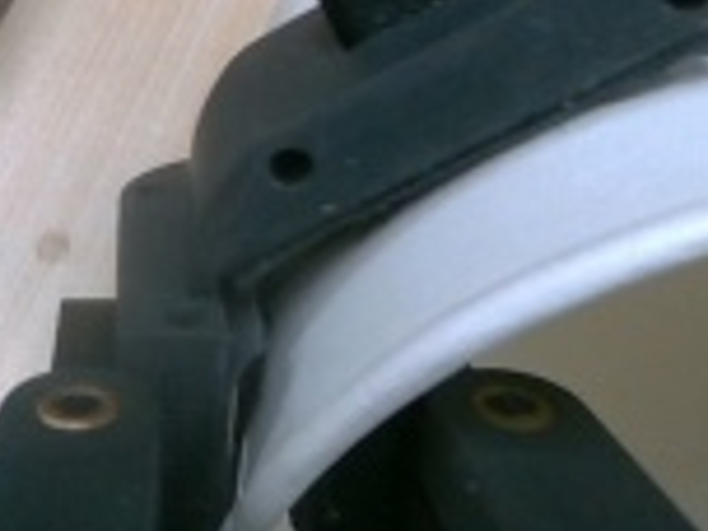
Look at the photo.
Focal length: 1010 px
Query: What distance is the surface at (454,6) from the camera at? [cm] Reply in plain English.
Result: The image puts the surface at (454,6) at a depth of 7 cm.
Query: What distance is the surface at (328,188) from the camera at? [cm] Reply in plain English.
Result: The image puts the surface at (328,188) at a depth of 6 cm.
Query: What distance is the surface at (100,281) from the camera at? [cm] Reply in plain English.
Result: The image puts the surface at (100,281) at a depth of 18 cm.
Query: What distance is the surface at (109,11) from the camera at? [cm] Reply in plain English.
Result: The image puts the surface at (109,11) at a depth of 20 cm.
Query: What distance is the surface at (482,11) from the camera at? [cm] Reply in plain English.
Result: The image puts the surface at (482,11) at a depth of 6 cm.
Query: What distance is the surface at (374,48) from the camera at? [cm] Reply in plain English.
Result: The image puts the surface at (374,48) at a depth of 7 cm.
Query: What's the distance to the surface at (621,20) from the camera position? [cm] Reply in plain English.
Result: The distance from the camera to the surface at (621,20) is 7 cm.
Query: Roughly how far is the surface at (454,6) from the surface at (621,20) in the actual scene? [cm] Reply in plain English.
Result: The vector from the surface at (454,6) to the surface at (621,20) has a length of 1 cm.
